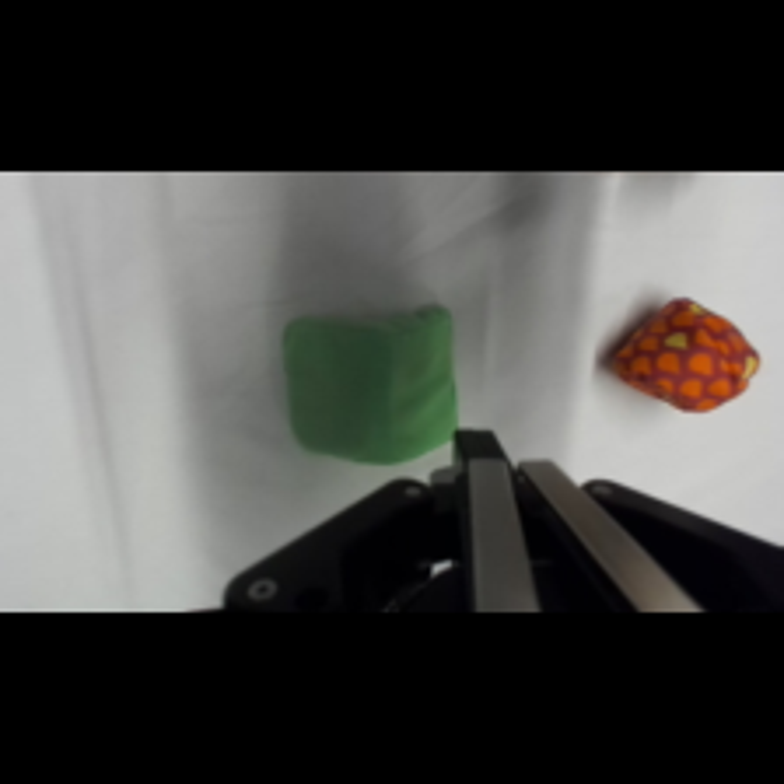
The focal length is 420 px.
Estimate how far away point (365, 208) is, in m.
0.23
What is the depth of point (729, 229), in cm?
27.1
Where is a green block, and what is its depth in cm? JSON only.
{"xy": [362, 390], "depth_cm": 22.5}
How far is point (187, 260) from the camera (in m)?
0.22
